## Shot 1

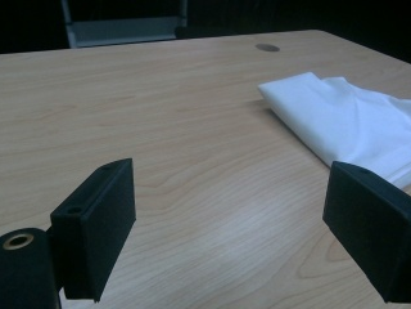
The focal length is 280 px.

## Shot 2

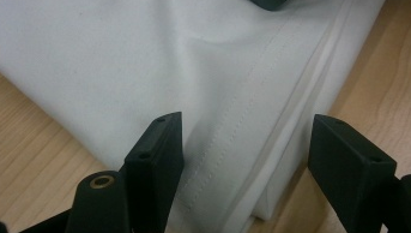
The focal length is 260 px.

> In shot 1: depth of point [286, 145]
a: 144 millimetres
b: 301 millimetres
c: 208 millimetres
b
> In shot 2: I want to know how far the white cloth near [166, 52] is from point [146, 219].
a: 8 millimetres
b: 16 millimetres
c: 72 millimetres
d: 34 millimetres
c
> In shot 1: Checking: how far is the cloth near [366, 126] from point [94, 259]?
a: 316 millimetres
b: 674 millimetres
a
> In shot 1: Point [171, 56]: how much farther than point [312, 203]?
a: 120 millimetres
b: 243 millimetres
b
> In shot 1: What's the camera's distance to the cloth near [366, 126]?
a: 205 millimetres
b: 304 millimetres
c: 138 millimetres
b
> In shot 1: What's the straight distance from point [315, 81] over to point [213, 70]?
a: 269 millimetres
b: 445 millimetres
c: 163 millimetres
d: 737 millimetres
c
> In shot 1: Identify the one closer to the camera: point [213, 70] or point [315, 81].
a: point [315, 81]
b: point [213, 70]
a
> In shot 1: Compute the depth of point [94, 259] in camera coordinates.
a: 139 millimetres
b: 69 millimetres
b
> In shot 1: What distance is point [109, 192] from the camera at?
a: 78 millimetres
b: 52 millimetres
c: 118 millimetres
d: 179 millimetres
a
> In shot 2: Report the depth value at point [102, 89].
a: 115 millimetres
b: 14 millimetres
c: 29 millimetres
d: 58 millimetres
a
